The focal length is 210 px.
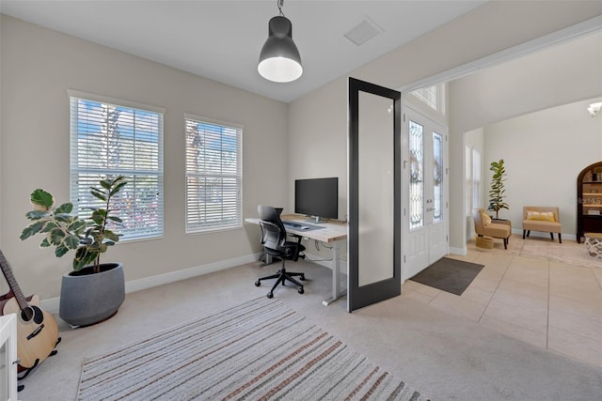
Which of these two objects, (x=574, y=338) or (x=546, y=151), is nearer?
(x=574, y=338)

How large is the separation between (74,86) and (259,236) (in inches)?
116

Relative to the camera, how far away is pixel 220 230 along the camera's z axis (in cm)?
340

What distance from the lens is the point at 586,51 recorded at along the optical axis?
3031 mm

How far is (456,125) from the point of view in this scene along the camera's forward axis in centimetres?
411

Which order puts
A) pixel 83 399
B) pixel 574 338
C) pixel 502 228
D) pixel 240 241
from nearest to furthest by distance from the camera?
pixel 83 399 → pixel 574 338 → pixel 240 241 → pixel 502 228

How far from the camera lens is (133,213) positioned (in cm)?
268

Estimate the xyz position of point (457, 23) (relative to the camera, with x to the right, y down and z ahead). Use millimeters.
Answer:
(1512, -1707, 2074)

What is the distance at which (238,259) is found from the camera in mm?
3586

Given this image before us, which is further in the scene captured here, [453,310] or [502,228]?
[502,228]

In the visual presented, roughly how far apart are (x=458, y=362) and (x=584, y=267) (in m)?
3.90

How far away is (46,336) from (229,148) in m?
2.75

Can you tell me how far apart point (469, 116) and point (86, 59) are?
5.72 m

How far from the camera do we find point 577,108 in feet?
16.9

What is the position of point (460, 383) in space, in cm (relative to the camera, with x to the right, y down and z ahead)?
(104, 120, 140)

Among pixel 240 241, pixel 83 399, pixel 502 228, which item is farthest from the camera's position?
pixel 502 228

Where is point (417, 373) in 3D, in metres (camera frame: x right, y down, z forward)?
(0.80, 1.19, 1.48)

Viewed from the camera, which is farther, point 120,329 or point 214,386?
point 120,329

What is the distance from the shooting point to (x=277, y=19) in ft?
5.61

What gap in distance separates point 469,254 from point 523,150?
4037mm

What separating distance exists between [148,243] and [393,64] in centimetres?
380

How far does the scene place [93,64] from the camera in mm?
2422

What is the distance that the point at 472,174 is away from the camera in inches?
213
